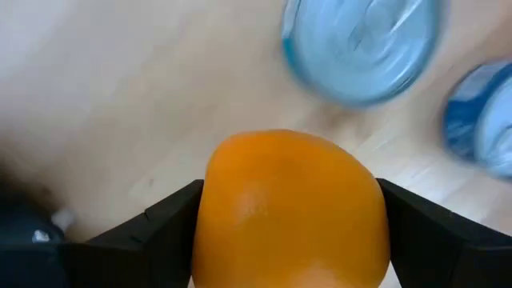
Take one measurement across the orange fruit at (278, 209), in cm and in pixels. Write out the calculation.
Actual size ≈ 6.0 cm
Edges: (199, 209), (385, 209)
Apparent size = 385 - 199 = 186 px
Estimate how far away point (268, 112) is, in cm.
17.8
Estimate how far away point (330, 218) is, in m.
0.07
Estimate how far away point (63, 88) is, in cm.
15.8
